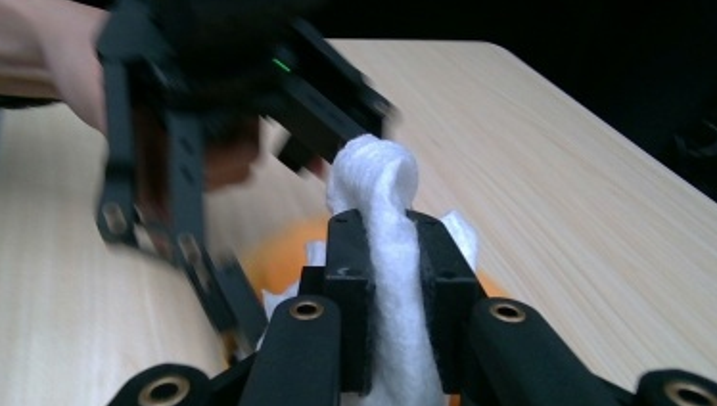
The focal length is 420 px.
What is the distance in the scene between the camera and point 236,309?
0.397 feet

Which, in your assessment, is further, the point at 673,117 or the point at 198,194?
the point at 673,117

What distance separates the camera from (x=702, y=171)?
1.601m

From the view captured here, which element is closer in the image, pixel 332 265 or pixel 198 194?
pixel 332 265

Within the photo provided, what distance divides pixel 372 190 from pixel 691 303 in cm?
33.3

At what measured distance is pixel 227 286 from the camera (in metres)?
0.122

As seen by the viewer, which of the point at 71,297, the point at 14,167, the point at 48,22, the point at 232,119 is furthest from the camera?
the point at 14,167

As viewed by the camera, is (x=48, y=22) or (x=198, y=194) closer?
(x=198, y=194)

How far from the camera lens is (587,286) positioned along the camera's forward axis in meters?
0.303

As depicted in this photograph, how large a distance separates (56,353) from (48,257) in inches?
2.45

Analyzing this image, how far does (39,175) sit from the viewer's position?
0.878 ft

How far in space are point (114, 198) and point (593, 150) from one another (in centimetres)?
47.4

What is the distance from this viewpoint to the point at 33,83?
0.203 meters

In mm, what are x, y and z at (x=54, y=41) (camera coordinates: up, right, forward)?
(72, -135, 179)

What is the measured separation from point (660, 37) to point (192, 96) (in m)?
1.633

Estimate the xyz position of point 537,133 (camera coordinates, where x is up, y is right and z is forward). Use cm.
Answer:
(7.6, 19.4, 46.2)

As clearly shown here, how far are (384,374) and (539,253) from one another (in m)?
0.273

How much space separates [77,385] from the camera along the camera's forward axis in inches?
7.18

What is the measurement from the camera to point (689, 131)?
1.494 metres

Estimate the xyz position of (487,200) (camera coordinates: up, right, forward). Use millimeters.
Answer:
(2, 108, 354)

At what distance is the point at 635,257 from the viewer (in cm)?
33.9

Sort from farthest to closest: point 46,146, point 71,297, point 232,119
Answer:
point 46,146, point 71,297, point 232,119

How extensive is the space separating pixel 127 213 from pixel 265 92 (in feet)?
0.218
